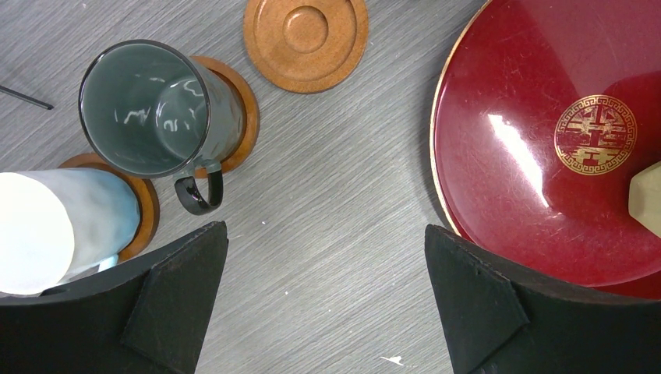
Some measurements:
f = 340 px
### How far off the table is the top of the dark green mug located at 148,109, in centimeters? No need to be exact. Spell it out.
Ten centimetres.

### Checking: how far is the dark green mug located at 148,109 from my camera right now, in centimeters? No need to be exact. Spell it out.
Twenty-nine centimetres.

